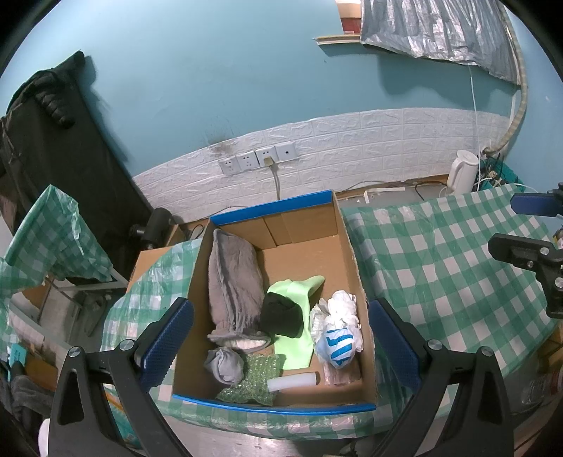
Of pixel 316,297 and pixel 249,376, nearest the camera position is pixel 249,376.
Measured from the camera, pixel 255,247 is 43 cm away.
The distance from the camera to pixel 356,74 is 58 cm.
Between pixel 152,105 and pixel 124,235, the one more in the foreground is pixel 152,105.
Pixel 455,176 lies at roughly 68 cm from the camera.
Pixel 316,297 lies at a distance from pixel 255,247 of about 16 cm.
